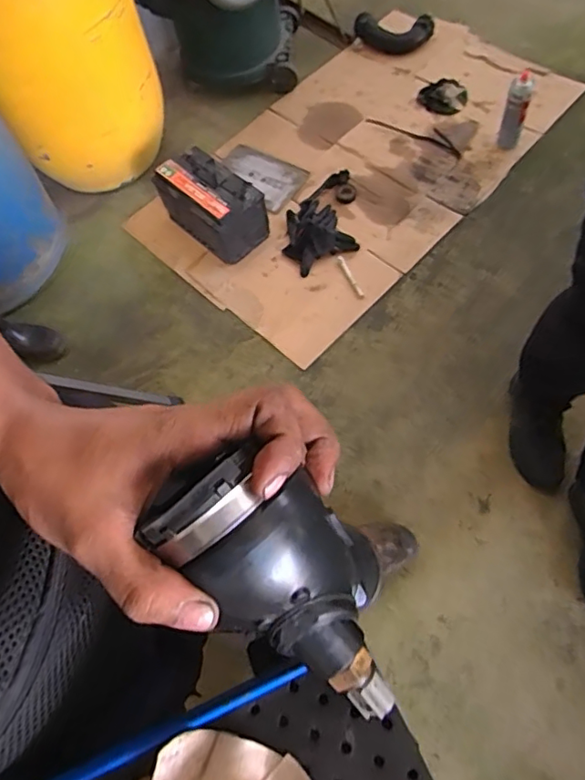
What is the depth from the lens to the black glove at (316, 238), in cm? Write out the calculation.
Opposite edges: (282, 252), (337, 219)
Actual span parallel to the image plane ≈ 18.7 cm
Apparent span = √((337 − 282)² + (252 − 219)²) = 64 px
Focal length ≈ 550 px
Depth = focal length × actual span ÷ apparent span = 550 × 18.7 ÷ 64 = 160.7 cm
